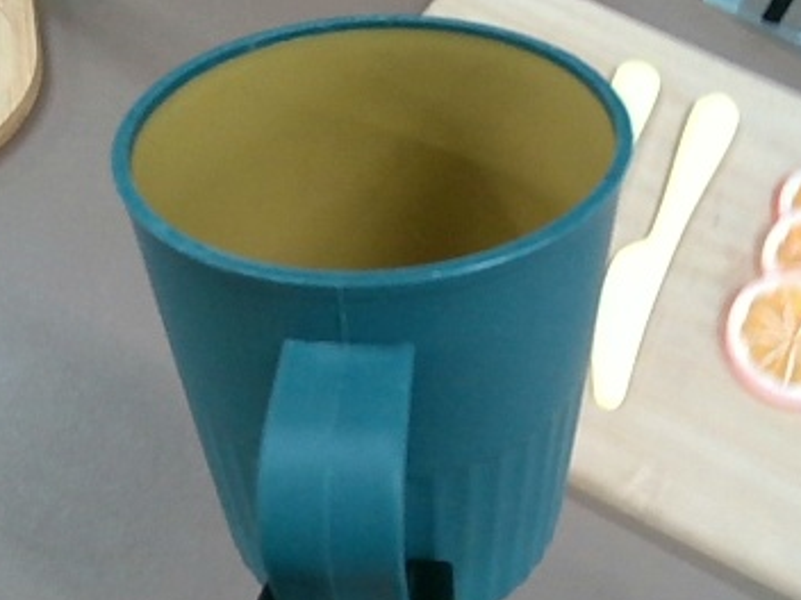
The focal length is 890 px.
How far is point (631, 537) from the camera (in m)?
0.34
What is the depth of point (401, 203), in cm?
18.9
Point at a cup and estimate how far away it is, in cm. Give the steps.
Location: (369, 201)
Opposite edges: (329, 20), (514, 588)
Size in pixels = sqrt((514 - 329)^2 + (588 - 20)^2) = 597 px
Real size ≈ 11.4 cm
Depth = focal length * real size / size in pixels = 890 * 11.4 / 597 = 17.0 cm
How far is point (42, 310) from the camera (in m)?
0.36
